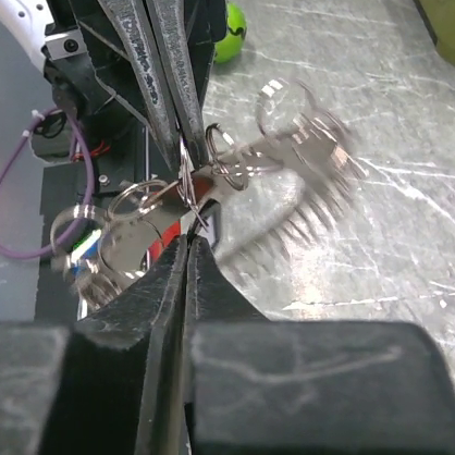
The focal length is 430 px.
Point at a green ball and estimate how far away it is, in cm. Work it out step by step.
Location: (229, 48)
Edge pixels: (223, 62), (239, 9)
Size in pixels = sqrt((239 - 223)**2 + (62 - 9)**2) = 55 px
True size ~ 6.7 cm
Distance from the camera = focal length * true size / size in pixels = 430 * 6.7 / 55 = 52.4 cm
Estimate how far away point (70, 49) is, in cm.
40.3
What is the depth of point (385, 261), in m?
0.439
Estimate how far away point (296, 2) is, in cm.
63.1
